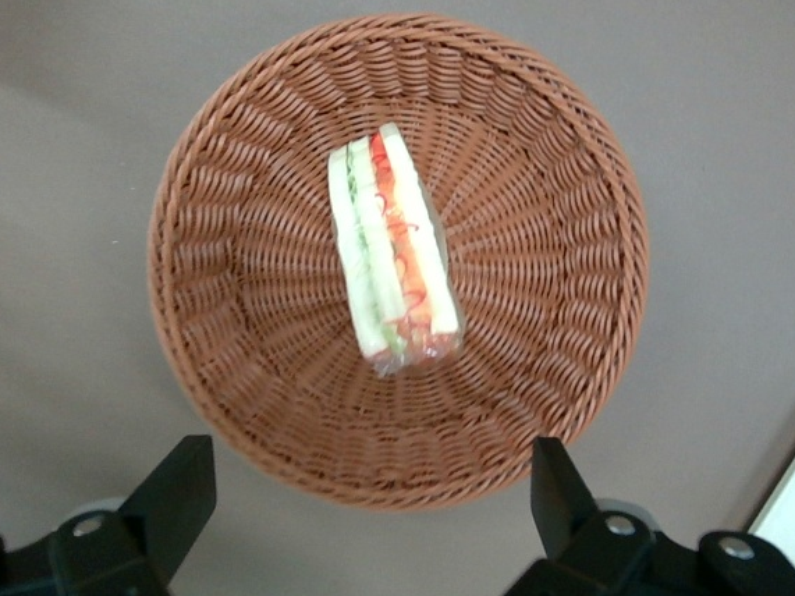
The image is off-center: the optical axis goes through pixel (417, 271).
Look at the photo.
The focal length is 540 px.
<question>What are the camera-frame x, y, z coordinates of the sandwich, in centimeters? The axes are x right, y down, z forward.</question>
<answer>(-1.1, -0.8, 25.9)</answer>
